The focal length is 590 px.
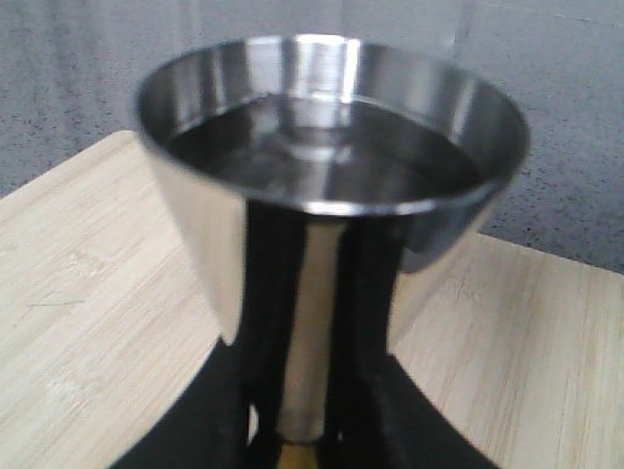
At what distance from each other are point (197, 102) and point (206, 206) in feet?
0.127

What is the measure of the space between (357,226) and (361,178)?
0.161 feet

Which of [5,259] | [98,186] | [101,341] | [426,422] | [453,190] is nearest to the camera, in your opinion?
[426,422]

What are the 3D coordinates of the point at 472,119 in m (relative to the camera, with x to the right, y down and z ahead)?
(0.028, -0.020, 0.105)

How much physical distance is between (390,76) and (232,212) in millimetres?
57

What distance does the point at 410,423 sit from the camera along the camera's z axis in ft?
0.256

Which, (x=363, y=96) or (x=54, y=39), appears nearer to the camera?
(x=363, y=96)

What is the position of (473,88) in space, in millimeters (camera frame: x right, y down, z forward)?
(29, -26, 105)

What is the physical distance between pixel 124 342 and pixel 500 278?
153 millimetres

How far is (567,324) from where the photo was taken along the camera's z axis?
235 mm

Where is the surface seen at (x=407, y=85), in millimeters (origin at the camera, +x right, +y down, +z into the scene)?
(18, -28, 111)

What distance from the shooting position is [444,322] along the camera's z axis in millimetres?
233

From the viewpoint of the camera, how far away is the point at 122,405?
0.644 ft

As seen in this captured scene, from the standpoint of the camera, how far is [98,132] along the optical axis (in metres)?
0.380

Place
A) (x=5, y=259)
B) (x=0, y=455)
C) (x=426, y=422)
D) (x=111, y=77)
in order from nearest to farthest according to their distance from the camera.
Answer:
1. (x=426, y=422)
2. (x=0, y=455)
3. (x=5, y=259)
4. (x=111, y=77)

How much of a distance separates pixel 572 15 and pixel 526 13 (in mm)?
48

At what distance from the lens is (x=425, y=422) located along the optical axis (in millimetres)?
79

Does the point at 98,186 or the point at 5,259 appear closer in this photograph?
the point at 5,259

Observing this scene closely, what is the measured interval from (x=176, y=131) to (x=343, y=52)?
0.036m

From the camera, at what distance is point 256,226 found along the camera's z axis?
67 millimetres

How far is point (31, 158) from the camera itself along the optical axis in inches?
13.78

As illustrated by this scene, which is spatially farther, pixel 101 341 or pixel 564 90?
pixel 564 90

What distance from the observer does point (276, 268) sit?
0.232ft
